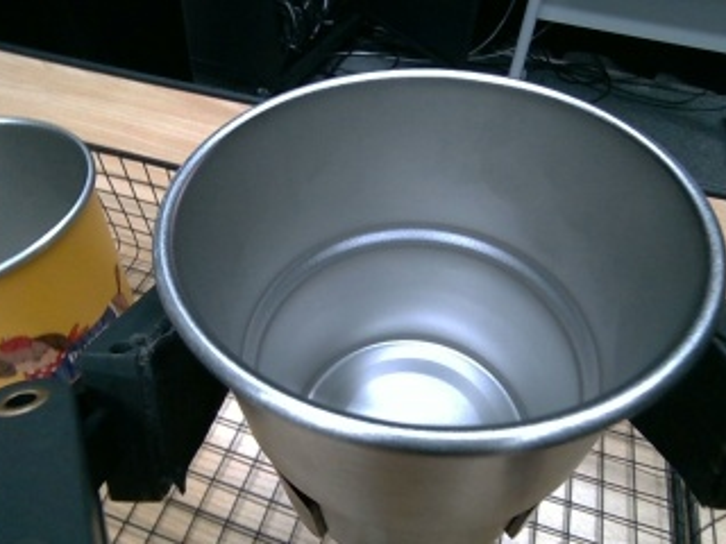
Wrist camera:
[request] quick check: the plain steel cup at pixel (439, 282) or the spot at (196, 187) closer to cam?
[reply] spot at (196, 187)
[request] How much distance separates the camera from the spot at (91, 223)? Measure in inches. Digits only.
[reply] 6.4
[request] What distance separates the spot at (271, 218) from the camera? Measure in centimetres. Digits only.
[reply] 9.0
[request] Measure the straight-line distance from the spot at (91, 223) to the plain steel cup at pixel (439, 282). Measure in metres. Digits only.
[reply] 0.119
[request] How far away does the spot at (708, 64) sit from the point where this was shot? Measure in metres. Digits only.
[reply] 1.633
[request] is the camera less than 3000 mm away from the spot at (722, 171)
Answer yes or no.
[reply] Yes
